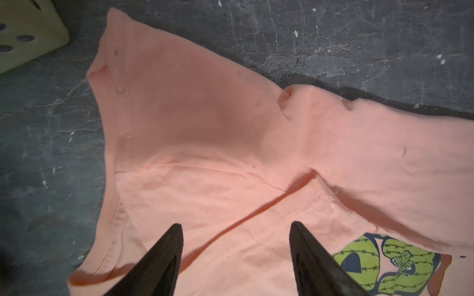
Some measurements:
### In end-effector terms, how much left/right and up/down until the tool tip points at the pale green basket near (42, 36) (millimetres)?
Left 143 mm, then up 98 mm

### How far in front of the end effector tip, along its axis, is the pale green basket near (42, 36) (millimetres)?
83 mm

### Tell me how to nudge the arm so it's aiming right at the peach fabric near (234, 156). In millimetres, please.
Left 0 mm, then up 6 mm

### Estimate how much forward motion is left before the fingertips draw level with the peach fabric near (234, 156). In millimetres, please.
74 mm

